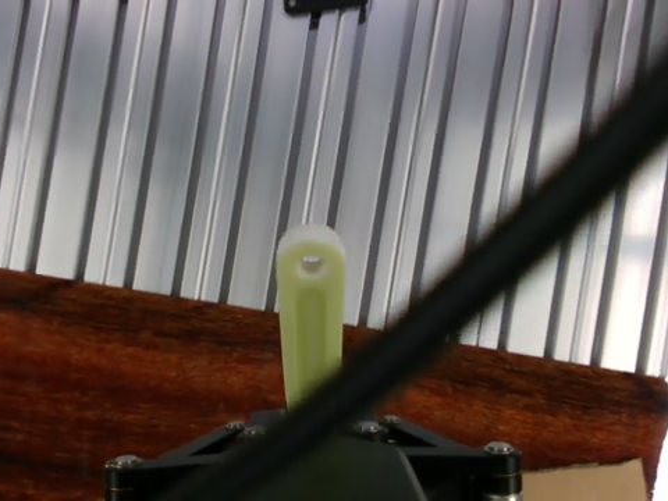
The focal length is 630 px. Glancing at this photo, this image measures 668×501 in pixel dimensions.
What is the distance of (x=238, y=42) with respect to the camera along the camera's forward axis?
1.722 ft

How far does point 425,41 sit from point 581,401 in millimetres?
329

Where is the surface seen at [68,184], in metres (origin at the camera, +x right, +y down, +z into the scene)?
(-0.219, -0.055, 0.516)

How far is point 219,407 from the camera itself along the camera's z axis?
0.517 meters

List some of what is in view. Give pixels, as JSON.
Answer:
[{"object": "black cable", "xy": [535, 209]}]

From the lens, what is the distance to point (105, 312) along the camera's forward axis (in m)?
0.513

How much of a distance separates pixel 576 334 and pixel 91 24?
1.572ft

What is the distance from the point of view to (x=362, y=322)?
52.7 centimetres

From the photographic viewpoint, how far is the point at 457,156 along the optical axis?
0.532 metres

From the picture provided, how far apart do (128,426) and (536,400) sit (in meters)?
0.339

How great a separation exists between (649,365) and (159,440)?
0.414 m

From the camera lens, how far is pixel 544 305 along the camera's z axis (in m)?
0.534

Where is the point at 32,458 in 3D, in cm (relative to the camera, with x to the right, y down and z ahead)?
(-24.7, 17.0, 50.8)

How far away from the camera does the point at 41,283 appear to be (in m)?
0.511

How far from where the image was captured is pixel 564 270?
53.6 centimetres
